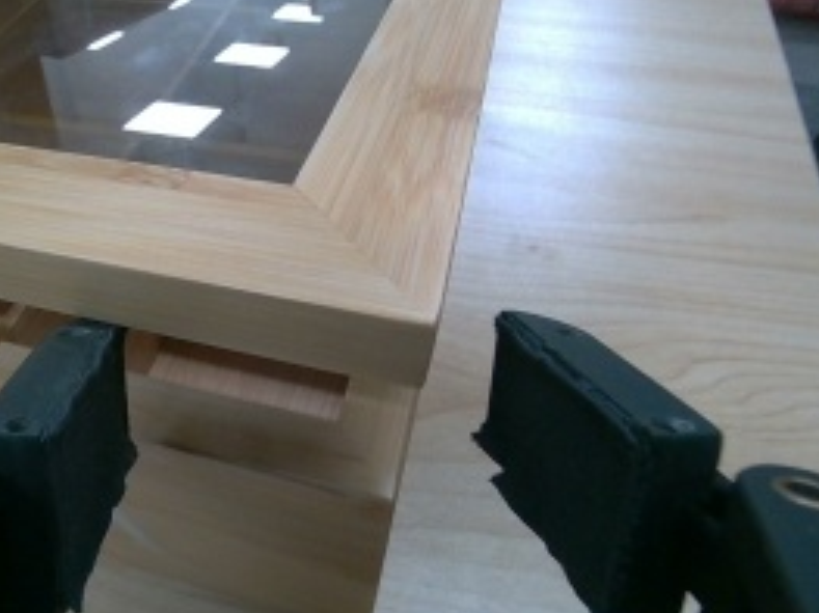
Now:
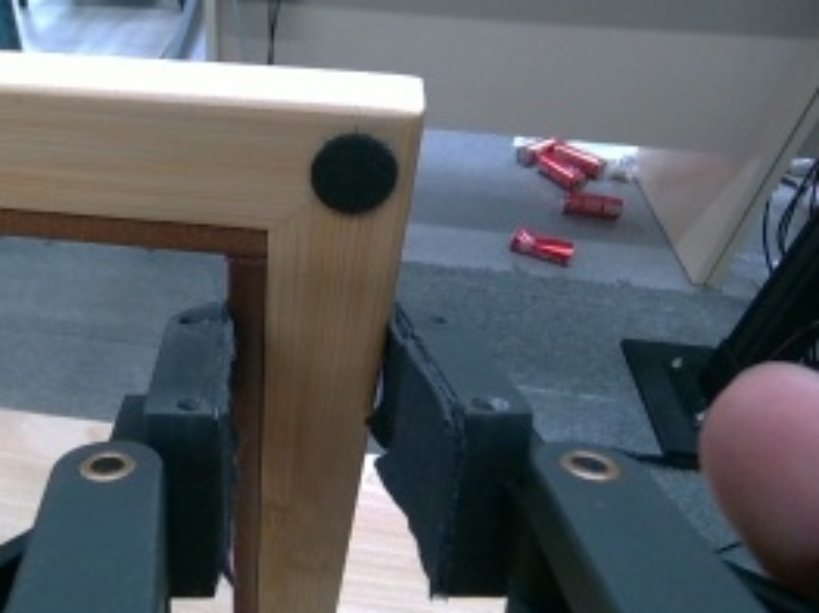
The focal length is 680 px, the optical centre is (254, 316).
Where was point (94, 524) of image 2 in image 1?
on the gripper
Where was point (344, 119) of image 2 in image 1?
out of view
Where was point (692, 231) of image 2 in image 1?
out of view
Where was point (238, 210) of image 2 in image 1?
out of view
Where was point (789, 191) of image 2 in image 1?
out of view
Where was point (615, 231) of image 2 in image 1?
out of view
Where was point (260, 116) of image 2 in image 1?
out of view
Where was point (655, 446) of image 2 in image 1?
out of view
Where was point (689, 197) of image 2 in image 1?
out of view
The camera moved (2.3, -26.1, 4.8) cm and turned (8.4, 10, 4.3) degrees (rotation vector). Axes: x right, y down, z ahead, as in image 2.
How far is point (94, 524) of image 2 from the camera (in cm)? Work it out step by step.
Same point in image 1: it moves with the camera, so can't triangulate
Depth ≈ 6.0 cm
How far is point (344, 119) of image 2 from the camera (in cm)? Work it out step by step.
Same point in image 1: out of view, so can't triangulate
Depth ≈ 8.0 cm
